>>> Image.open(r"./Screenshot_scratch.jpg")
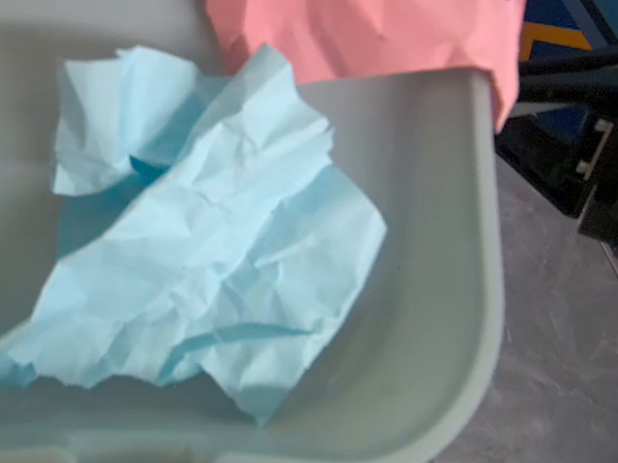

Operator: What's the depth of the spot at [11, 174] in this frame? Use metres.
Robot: From the look of it, the spot at [11, 174] is 0.10 metres from the camera.
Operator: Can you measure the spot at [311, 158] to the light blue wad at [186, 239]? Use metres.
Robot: The 3D distance between the spot at [311, 158] and the light blue wad at [186, 239] comes to 0.03 metres.
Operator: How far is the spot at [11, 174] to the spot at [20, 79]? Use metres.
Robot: The estimated distance from the spot at [20, 79] to the spot at [11, 174] is 0.02 metres.
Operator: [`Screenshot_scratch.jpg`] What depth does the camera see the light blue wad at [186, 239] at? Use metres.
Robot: The camera depth at the light blue wad at [186, 239] is 0.10 metres.
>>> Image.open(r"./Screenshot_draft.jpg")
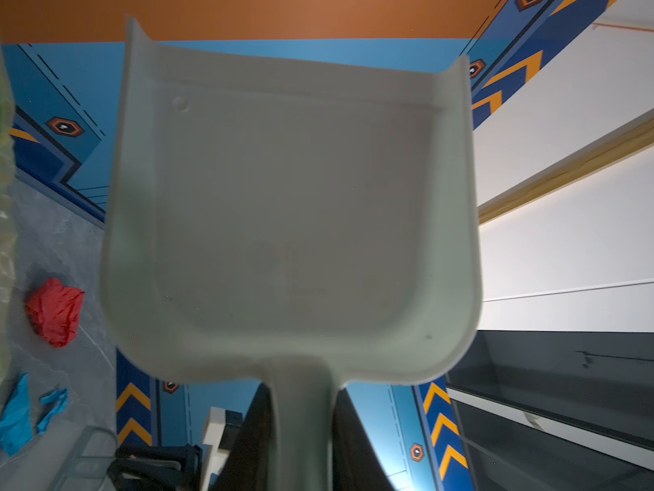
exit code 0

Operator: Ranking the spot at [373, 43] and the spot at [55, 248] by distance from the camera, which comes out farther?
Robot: Between the spot at [55, 248] and the spot at [373, 43], the one that lies farther from the camera is the spot at [55, 248].
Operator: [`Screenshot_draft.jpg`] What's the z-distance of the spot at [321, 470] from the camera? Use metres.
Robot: From where the picture was taken, the spot at [321, 470] is about 0.08 metres away.
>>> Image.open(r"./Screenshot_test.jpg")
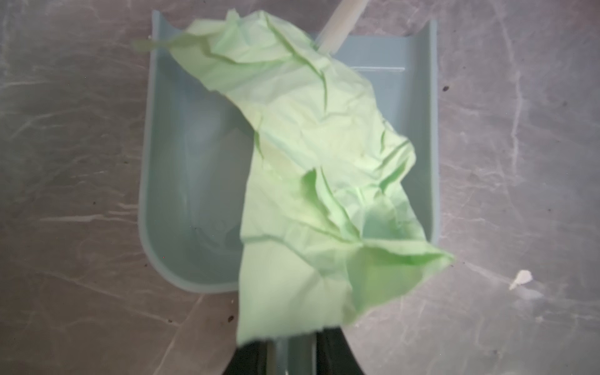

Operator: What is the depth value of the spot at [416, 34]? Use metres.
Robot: Along the camera's viewing axis, the spot at [416, 34] is 0.11 metres out.
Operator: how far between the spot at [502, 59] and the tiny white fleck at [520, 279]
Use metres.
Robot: The tiny white fleck at [520, 279] lies at a distance from the spot at [502, 59] of about 0.11 metres.
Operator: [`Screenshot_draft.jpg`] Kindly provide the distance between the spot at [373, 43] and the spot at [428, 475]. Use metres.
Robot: The spot at [428, 475] lies at a distance from the spot at [373, 43] of about 1.03 metres.
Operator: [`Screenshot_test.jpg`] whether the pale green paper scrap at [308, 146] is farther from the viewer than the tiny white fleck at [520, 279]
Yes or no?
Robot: No
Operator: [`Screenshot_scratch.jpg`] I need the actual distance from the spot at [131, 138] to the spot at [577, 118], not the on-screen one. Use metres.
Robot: The 3D distance between the spot at [131, 138] and the spot at [577, 118] comes to 0.29 metres.
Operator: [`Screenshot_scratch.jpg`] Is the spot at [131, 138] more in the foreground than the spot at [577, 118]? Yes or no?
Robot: Yes
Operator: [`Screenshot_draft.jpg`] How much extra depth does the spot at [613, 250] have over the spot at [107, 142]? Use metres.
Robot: How much farther the spot at [613, 250] is than the spot at [107, 142] from the camera: 0.55 metres.
